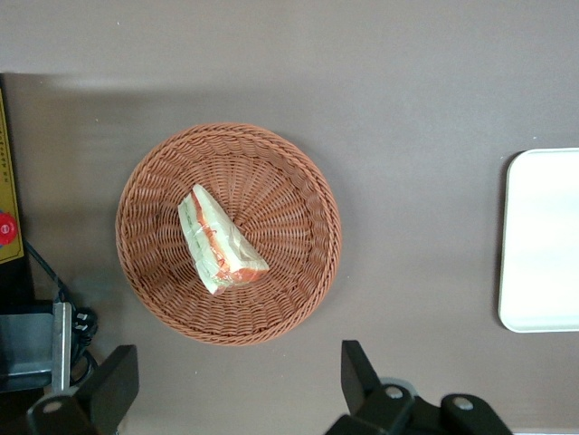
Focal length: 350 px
From the camera, how far is the basket? Report lengths in millimetres. A rough figure will do. Leave out the unit.
=> 488
is the basket thinner than 200 mm across
=> No.
Identify the one closer to the camera: the sandwich or the tray.
=> sandwich
What is the direct line distance between the tray near (x=543, y=245) and the basket near (x=153, y=271)? Report lengths in millimetres. A rough figure will do. Leave out the unit.
=> 555
